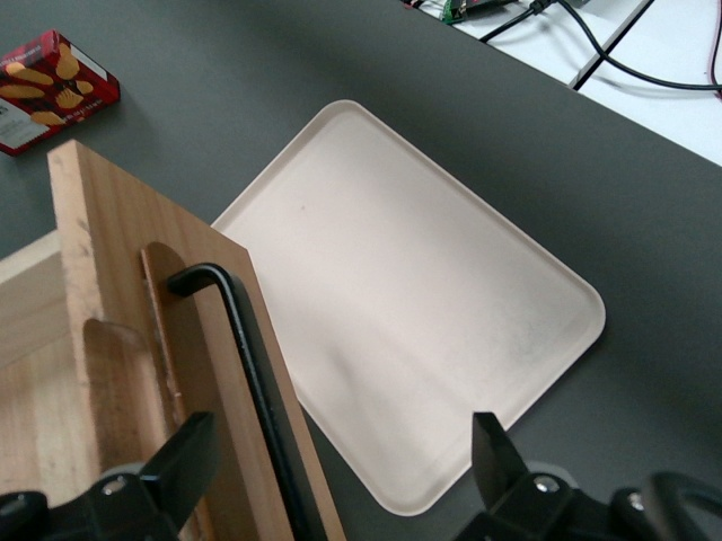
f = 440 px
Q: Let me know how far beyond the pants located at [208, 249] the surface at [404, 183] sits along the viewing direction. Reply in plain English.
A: I don't see the pants anywhere in the frame.
Q: Where in the image can you see a handle?
A: [253, 372]
Q: Could you check if the surface at [434, 21] is closer to the camera than 90 cm? Yes or no?
A: Yes
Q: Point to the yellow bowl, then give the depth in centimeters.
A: I can't spot any yellow bowl.
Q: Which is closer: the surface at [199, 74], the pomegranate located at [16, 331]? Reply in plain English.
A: This photo doesn't show any pomegranate.
